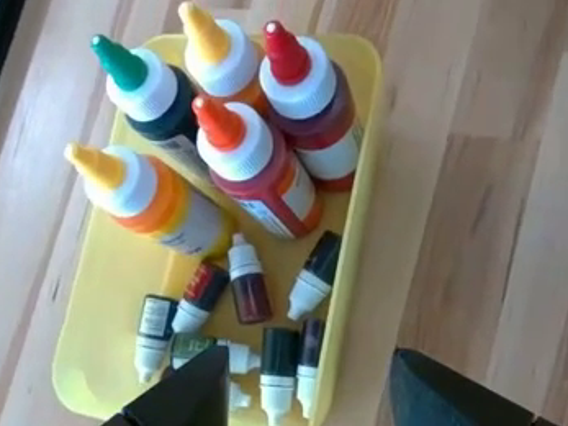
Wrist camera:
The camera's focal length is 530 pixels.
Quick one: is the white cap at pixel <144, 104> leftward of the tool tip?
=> Yes.
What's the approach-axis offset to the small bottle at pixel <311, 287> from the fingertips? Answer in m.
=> Estimated 0.157 m.
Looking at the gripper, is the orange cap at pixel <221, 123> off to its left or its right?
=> That's left.
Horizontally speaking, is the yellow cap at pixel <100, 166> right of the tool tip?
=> No.
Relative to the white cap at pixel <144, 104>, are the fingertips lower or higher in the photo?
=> The fingertips are lower in the photo.
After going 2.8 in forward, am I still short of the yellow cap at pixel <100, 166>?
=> Yes.
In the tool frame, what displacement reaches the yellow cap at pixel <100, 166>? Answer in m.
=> It's 0.076 m left, 0.028 m up and 0.113 m forward.
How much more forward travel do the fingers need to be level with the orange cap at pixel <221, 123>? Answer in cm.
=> About 10.1 cm along the axis.
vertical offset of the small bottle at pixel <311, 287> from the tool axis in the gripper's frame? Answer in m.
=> The gripper should go 0.039 m down.
